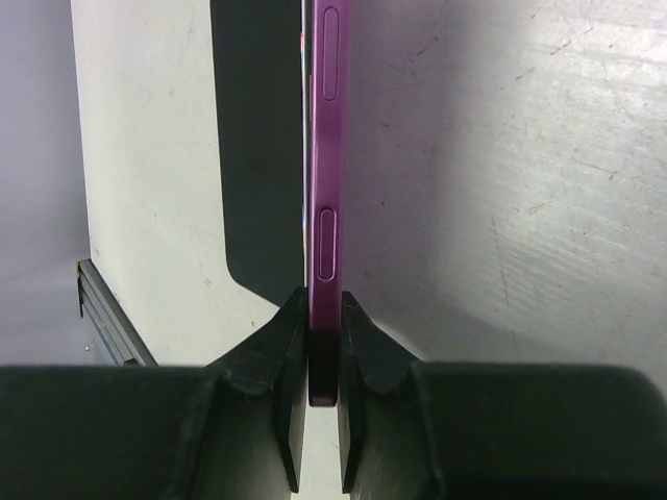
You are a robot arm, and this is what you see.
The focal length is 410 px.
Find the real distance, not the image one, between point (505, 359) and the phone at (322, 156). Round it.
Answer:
8 cm
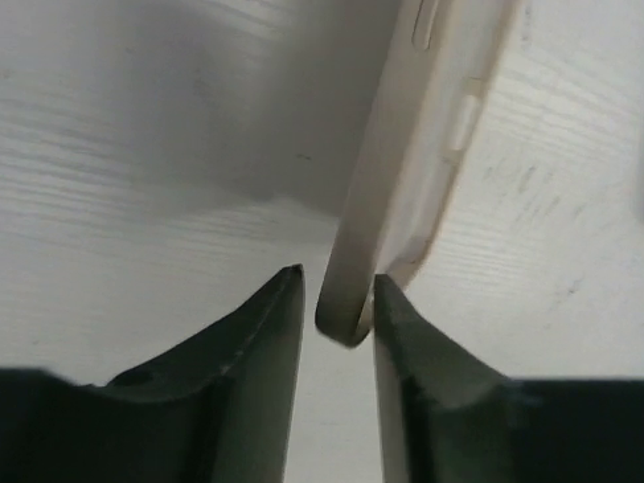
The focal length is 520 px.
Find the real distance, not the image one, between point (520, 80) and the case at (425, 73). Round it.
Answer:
8 cm
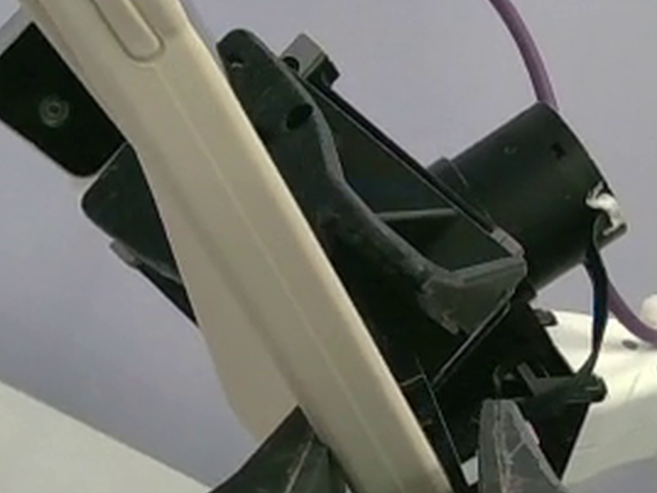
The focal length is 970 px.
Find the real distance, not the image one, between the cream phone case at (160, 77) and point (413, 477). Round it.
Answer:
6 cm
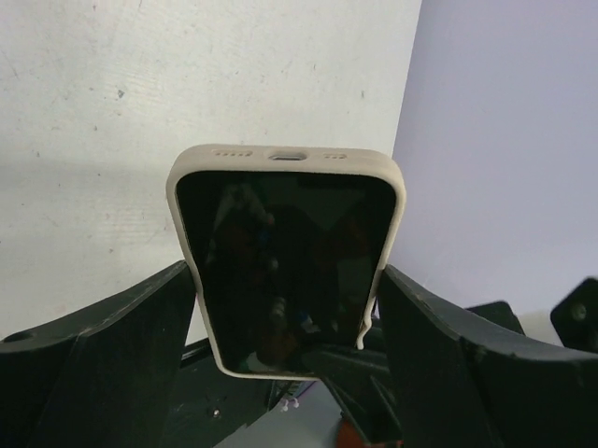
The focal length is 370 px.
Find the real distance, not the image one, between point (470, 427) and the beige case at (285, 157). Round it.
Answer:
8 cm
